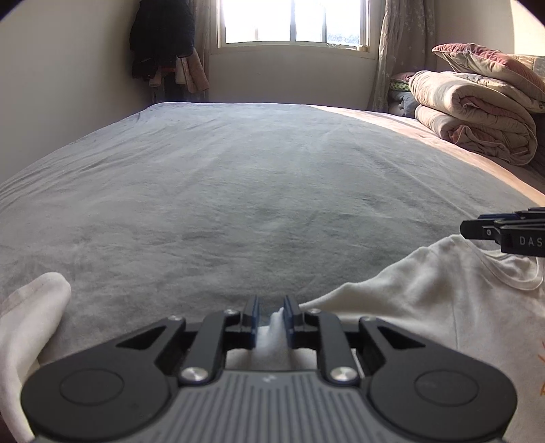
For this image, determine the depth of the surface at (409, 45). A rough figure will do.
around 1.50 m
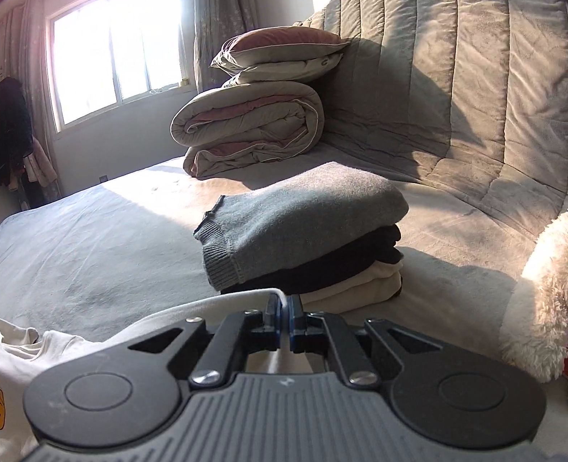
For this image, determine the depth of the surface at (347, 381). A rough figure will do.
around 0.05 m
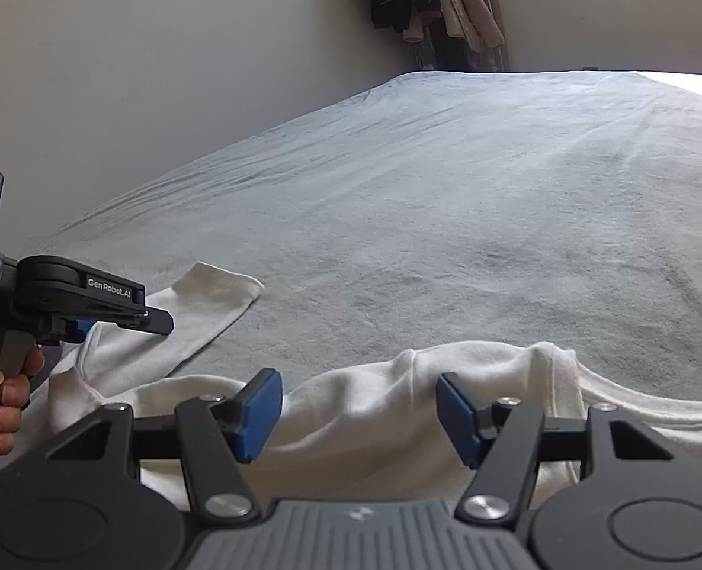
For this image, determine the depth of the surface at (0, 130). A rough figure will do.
around 1.10 m
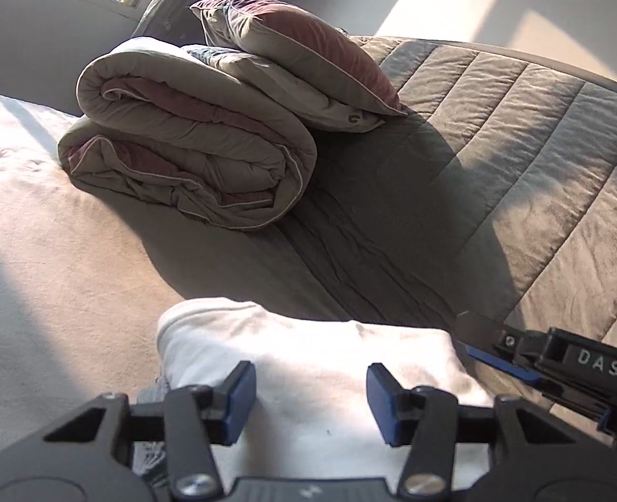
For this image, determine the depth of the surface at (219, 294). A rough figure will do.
around 0.51 m
